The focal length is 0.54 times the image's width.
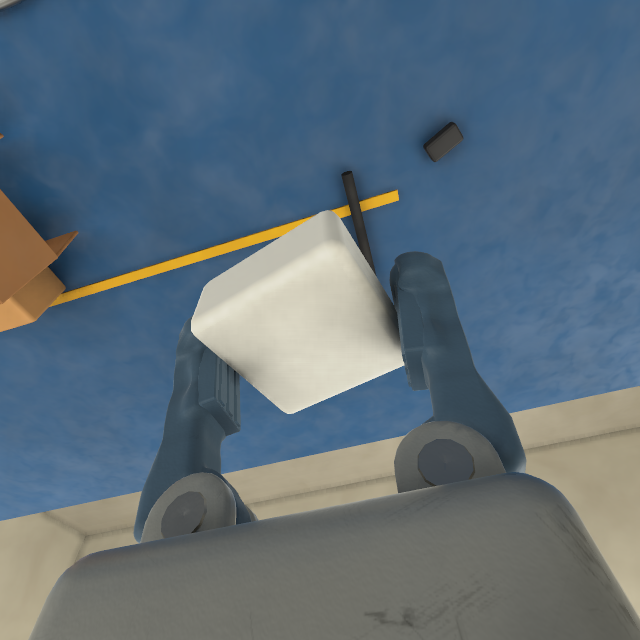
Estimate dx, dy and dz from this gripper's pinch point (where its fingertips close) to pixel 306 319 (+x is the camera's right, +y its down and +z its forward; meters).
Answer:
(0.000, 0.003, -0.027)

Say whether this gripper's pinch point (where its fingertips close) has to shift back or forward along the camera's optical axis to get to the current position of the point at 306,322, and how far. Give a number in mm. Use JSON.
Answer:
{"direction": "back", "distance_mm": 26}

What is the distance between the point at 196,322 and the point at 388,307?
0.180 feet

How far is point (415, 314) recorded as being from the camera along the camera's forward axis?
0.307ft

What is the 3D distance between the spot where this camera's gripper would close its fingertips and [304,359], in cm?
2.3

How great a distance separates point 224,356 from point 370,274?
0.160 ft

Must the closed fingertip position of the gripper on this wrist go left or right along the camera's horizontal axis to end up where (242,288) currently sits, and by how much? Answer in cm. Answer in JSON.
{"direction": "left", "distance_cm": 1.7}

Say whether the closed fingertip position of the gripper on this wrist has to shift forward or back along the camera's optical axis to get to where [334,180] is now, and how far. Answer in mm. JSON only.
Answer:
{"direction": "forward", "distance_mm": 253}

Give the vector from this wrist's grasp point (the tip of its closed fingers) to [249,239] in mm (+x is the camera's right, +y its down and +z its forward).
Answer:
(-78, -89, 286)

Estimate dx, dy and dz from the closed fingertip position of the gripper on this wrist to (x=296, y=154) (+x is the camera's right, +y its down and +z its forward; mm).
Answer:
(-20, -163, 235)

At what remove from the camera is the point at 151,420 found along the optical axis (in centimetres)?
60.6

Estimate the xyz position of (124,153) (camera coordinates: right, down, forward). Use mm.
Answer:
(-192, -164, 350)

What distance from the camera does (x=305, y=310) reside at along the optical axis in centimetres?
9.4

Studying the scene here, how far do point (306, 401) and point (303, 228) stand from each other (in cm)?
5.6

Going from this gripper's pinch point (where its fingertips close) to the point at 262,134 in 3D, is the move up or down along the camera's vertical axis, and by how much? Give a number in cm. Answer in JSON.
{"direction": "up", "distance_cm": 17.7}

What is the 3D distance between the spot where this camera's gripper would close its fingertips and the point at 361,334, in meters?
0.028

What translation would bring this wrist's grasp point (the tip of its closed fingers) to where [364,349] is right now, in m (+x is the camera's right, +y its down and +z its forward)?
(0.016, 0.012, -0.018)

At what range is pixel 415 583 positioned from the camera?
1.50 inches

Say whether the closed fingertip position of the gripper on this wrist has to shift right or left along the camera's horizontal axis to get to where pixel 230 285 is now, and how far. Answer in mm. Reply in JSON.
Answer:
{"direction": "left", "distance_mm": 22}

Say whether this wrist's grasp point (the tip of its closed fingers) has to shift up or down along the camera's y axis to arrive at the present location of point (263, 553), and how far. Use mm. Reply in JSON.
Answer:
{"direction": "down", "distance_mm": 33}
